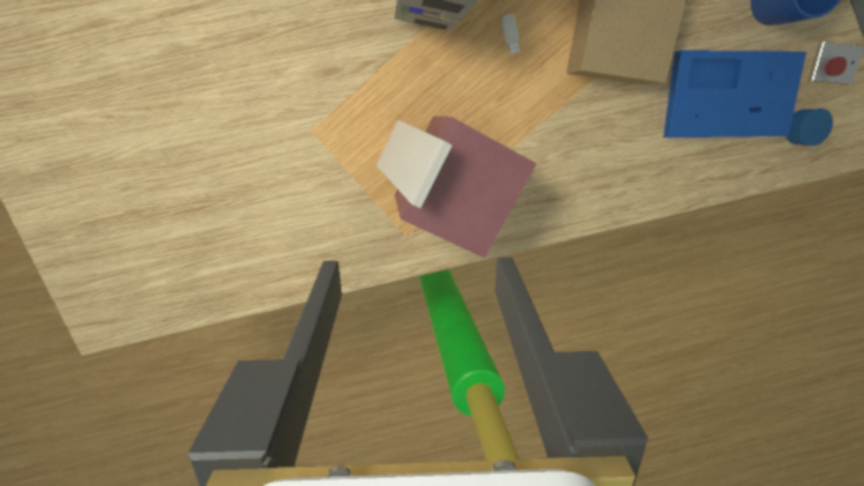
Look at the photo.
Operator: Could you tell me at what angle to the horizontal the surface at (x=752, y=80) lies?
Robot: 0°
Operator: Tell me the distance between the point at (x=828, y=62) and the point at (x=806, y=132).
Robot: 10.4cm
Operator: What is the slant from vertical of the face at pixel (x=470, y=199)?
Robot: 90°
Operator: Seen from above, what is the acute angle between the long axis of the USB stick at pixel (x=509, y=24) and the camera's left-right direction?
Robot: 73°
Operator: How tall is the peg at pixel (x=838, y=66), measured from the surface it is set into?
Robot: 0.8cm
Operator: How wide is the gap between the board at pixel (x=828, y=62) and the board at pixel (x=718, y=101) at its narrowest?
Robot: 2.7cm
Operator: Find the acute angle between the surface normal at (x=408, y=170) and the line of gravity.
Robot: 79°
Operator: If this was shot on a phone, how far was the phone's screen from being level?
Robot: 18°
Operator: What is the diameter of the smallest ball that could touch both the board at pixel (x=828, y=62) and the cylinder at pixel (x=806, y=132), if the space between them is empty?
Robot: 4.0cm
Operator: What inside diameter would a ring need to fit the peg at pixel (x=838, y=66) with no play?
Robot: 2.7cm
